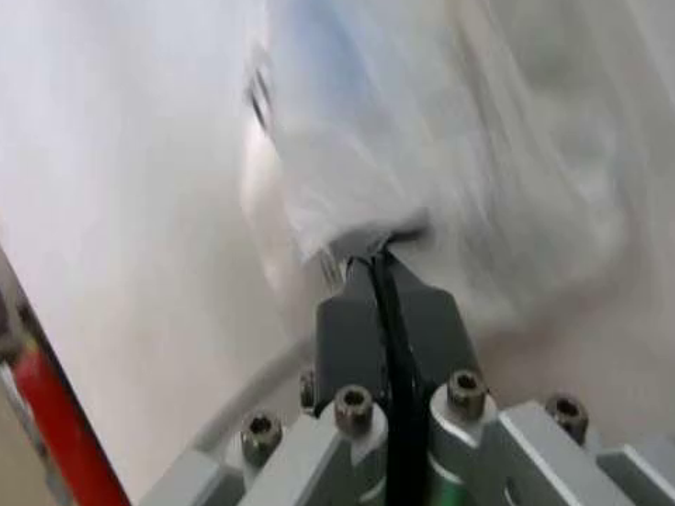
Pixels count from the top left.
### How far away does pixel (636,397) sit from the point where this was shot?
39.3cm

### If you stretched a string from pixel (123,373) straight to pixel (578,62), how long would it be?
73.2cm

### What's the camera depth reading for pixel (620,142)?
34.5cm

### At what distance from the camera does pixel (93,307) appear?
74.7cm

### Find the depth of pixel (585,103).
34.9cm

